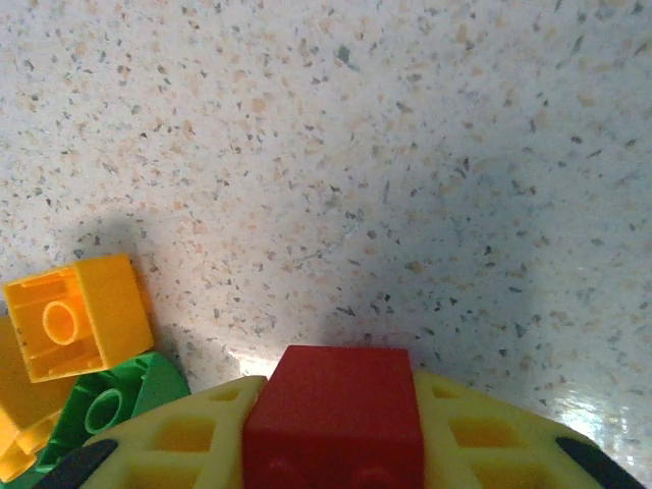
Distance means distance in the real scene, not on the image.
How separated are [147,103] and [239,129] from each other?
0.033 metres

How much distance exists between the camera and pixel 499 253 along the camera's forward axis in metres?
0.098

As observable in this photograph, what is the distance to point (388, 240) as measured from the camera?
0.106m

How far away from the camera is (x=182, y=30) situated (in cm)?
11.5

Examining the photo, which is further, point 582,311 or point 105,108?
point 105,108

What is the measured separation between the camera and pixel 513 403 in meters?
0.102

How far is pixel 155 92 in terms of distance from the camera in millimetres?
120

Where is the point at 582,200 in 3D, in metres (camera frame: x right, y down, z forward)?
(0.059, -0.011, 0.091)

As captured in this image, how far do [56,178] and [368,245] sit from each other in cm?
11.1

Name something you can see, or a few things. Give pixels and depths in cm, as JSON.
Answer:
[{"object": "orange brick", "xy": [76, 316], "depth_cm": 11.4}, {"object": "small red brick", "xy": [336, 413], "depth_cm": 7.4}]

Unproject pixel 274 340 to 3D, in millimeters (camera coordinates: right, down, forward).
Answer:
(-16, 28, 119)

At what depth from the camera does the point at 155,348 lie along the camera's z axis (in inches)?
5.24

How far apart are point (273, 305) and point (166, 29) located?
0.087 m

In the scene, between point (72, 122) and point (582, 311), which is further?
point (72, 122)

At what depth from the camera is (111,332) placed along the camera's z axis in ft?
0.374

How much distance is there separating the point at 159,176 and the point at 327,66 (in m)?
0.061

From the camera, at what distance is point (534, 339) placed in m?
0.098
